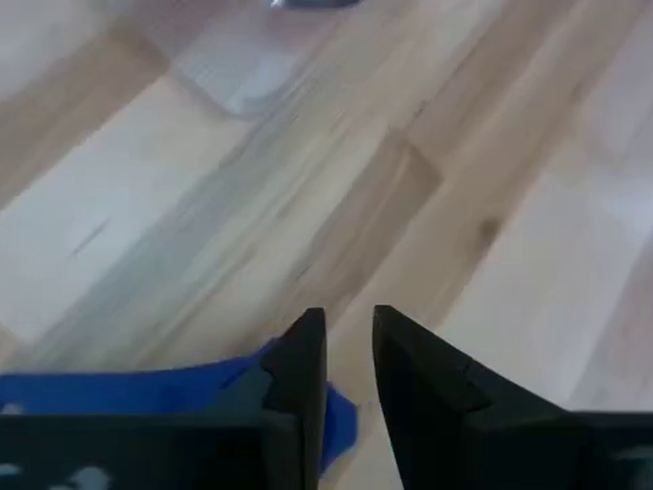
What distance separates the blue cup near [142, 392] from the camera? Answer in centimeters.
15.1
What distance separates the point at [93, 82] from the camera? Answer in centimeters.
17.9
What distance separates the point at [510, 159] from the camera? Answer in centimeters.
25.6
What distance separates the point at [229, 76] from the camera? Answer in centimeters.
20.2
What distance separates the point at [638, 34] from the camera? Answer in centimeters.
32.0
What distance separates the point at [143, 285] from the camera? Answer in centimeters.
17.4
